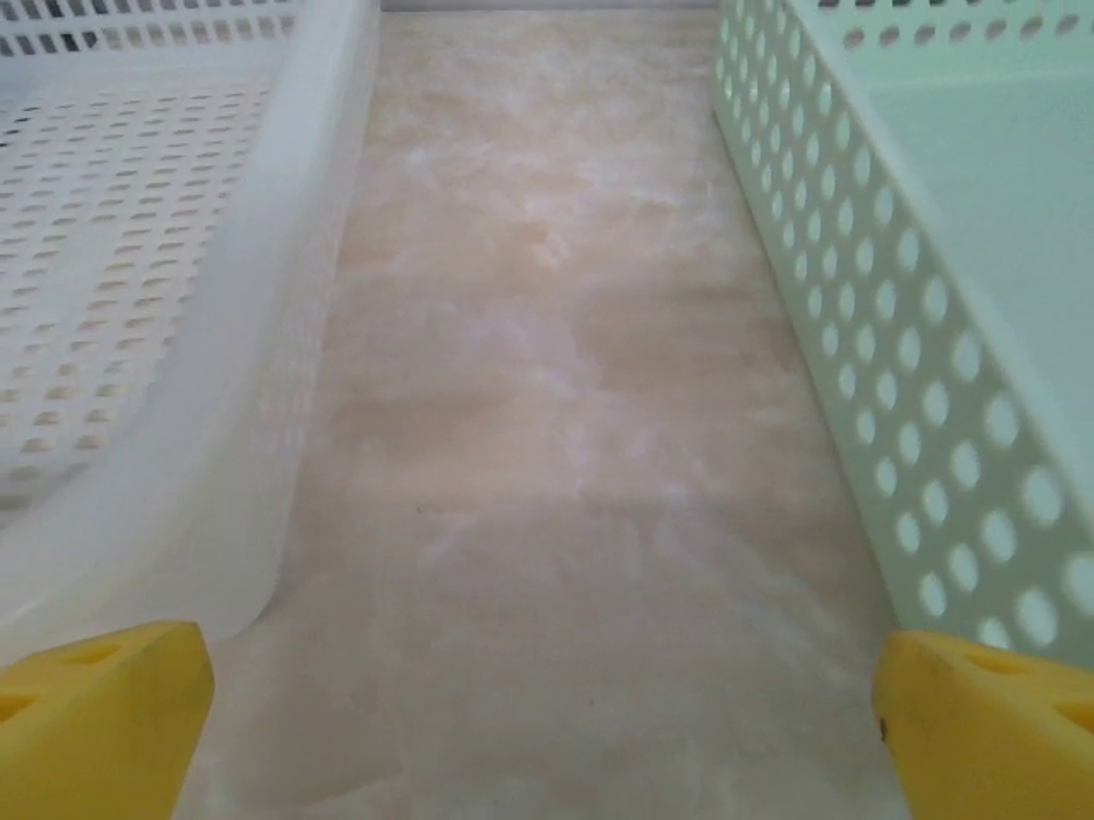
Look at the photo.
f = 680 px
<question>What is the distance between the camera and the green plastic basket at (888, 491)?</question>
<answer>15.7 cm.</answer>
